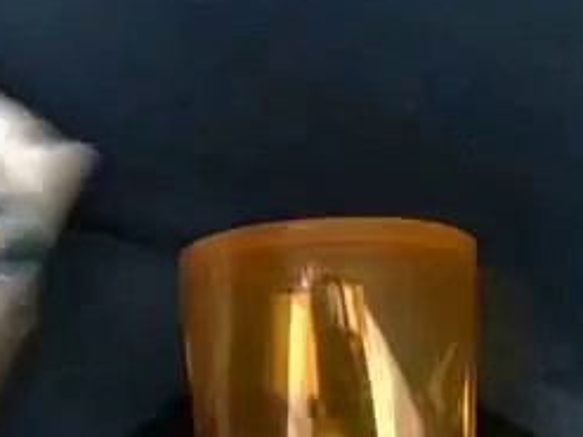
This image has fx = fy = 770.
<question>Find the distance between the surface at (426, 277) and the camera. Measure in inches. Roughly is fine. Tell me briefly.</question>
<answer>3 inches, roughly.</answer>
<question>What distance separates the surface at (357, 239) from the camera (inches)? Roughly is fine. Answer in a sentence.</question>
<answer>The camera is 3 inches from the surface at (357, 239).</answer>
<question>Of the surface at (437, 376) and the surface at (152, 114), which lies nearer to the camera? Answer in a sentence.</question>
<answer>The closer one is the surface at (437, 376).</answer>
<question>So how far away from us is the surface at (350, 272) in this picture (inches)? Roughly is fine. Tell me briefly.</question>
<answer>Looks like 3 inches.</answer>
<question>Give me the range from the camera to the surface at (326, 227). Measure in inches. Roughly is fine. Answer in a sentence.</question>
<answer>The surface at (326, 227) sits about 3 inches away.</answer>
